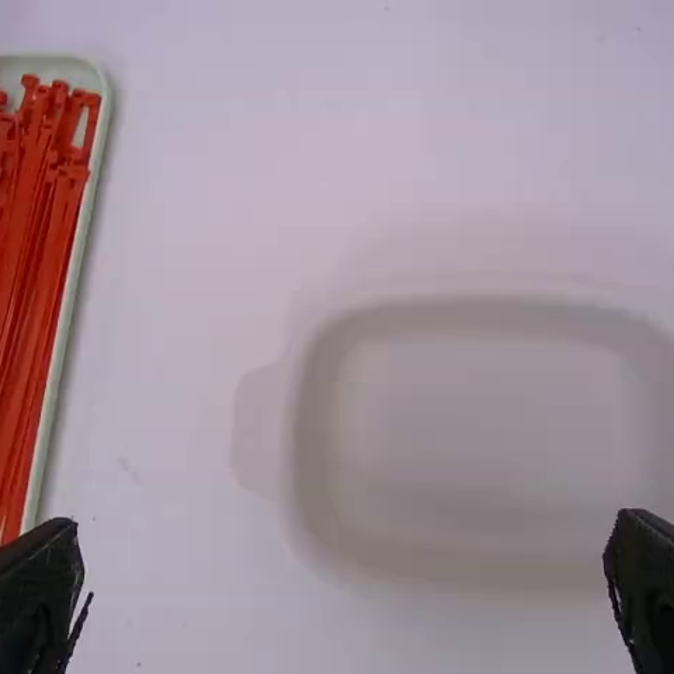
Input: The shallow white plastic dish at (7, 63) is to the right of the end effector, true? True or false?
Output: false
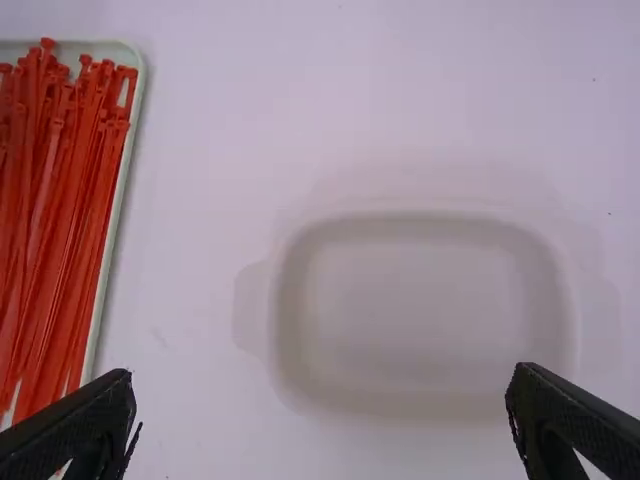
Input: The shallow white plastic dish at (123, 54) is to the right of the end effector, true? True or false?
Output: false
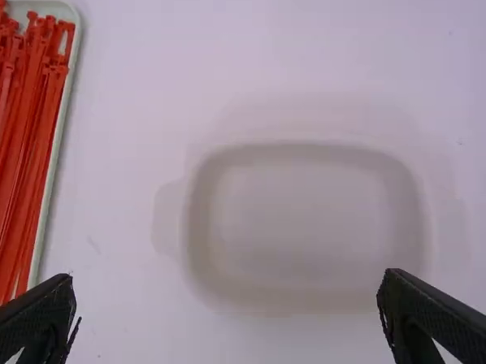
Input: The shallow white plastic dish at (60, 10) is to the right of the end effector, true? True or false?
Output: false
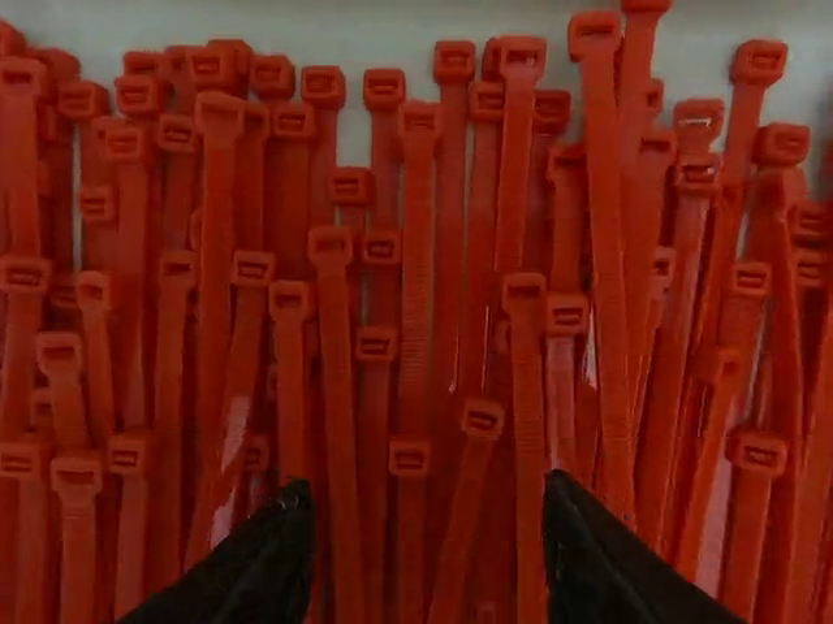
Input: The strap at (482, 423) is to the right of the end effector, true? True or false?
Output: true
